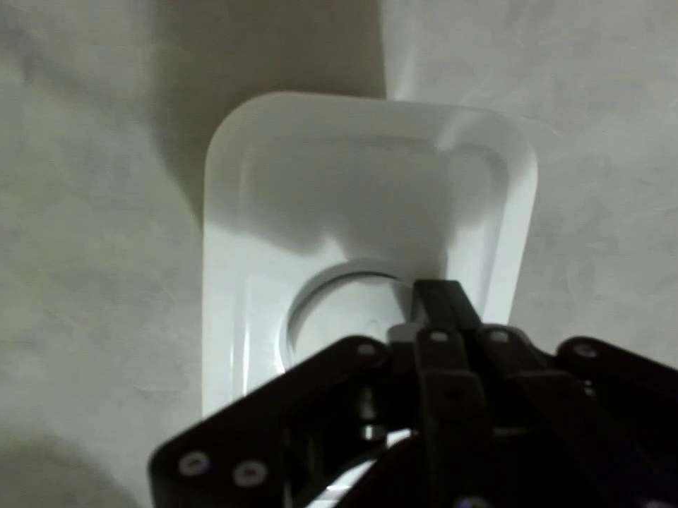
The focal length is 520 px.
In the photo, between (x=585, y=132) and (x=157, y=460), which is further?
(x=585, y=132)

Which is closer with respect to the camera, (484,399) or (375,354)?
(484,399)

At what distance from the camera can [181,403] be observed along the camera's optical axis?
0.365 meters

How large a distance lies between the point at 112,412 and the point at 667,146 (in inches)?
16.63

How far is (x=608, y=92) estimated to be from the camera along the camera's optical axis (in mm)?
331

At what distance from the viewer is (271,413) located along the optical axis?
0.319 ft

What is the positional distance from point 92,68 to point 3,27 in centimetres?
4.4

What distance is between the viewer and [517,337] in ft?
0.418

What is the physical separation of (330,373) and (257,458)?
27mm

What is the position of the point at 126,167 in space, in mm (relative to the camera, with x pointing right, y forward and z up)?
(-123, 303, 50)

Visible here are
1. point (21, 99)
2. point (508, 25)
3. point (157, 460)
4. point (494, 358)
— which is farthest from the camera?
point (508, 25)

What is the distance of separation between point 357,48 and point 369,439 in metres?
0.240

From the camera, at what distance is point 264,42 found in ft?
0.953

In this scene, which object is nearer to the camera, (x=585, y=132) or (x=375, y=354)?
(x=375, y=354)

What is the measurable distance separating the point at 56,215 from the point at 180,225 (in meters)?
0.070

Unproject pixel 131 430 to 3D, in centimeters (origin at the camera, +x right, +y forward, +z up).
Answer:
(-14.5, 36.7, -12.4)

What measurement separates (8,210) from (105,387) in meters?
0.129

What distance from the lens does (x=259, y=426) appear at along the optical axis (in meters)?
0.094

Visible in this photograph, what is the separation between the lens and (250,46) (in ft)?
0.951

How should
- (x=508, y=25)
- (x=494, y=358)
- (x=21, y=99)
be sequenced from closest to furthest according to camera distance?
1. (x=494, y=358)
2. (x=21, y=99)
3. (x=508, y=25)

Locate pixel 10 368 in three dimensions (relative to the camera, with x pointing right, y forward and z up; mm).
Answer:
(-210, 337, -74)

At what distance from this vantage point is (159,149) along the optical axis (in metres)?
0.302

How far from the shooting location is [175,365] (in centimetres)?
35.4
